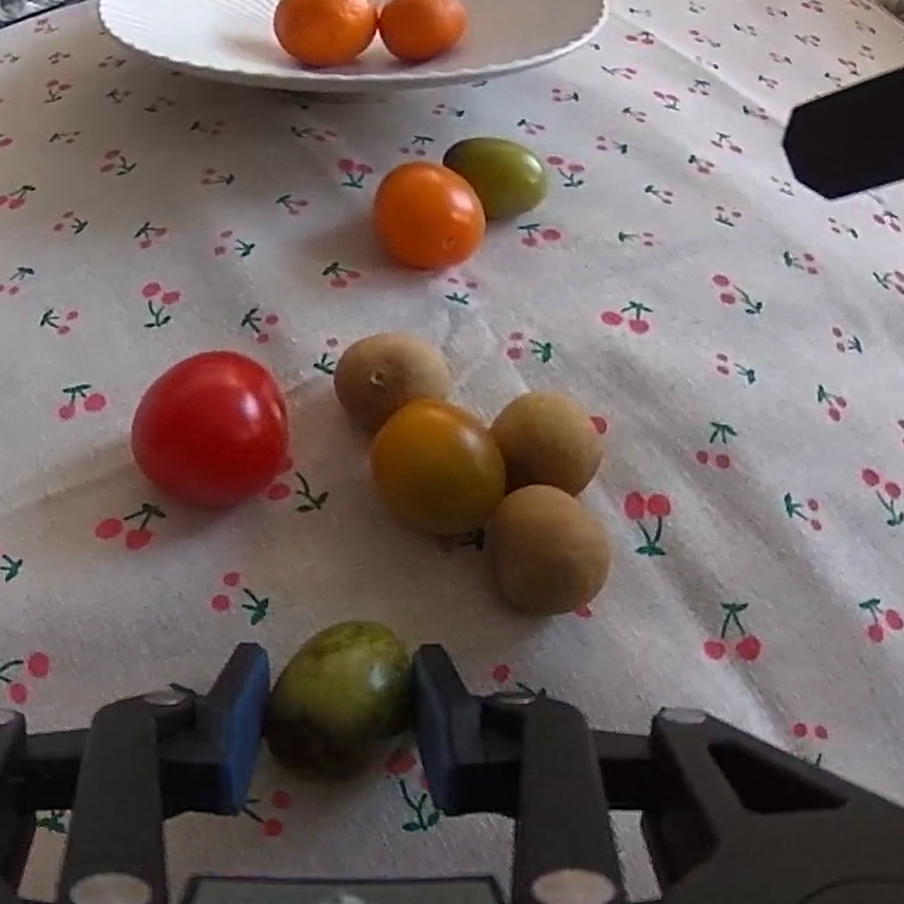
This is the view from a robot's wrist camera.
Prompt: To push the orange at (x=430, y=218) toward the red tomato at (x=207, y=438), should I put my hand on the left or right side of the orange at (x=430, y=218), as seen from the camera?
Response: right

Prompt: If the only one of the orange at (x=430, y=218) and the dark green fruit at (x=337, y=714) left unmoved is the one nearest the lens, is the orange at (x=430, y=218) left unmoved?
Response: no

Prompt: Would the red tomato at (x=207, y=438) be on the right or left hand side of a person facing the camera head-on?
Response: right

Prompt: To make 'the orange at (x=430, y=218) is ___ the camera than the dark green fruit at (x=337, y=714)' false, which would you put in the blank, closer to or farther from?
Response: closer to

